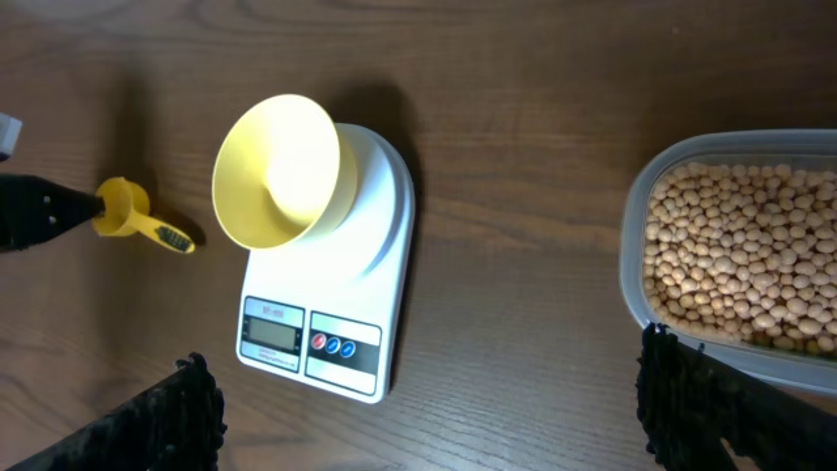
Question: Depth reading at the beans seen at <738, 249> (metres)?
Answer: 0.222 meters

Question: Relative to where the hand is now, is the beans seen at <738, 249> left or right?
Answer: right

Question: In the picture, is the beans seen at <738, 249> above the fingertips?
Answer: yes

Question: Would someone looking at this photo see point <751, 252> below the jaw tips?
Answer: no

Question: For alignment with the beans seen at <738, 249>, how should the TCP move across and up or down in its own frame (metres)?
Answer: 0.170 meters to the right, 0.029 meters down

